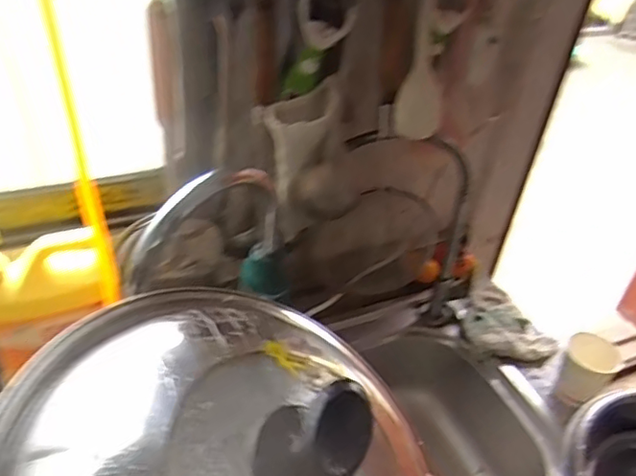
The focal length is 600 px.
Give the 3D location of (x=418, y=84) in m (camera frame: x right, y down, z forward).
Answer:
(0.131, -0.199, 0.768)

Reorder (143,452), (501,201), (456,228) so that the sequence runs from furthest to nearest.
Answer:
(501,201) → (456,228) → (143,452)

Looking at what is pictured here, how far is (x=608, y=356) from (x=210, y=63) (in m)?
0.643

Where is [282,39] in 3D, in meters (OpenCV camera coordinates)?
(-0.042, -0.234, 0.699)

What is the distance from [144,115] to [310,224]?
26.4 centimetres

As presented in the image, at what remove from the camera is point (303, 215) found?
2.632 ft

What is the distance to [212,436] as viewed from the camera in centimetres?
33.7

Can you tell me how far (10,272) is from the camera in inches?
26.84

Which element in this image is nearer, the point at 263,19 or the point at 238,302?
the point at 238,302

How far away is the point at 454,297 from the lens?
978 mm

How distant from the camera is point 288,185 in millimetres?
751

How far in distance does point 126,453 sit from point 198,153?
1.585 ft

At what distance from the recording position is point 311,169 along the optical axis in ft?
2.435

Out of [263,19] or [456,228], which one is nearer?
[263,19]

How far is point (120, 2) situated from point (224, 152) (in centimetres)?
20.7

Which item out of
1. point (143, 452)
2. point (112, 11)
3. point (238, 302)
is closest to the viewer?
point (143, 452)

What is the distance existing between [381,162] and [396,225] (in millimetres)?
135

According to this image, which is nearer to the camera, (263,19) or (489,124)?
(263,19)

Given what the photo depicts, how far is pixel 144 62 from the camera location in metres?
0.681

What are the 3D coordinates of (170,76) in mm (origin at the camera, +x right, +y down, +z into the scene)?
(-166, -183, 672)

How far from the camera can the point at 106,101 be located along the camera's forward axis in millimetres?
711

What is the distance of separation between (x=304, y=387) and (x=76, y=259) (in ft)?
1.394

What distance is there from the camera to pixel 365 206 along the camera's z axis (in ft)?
2.718
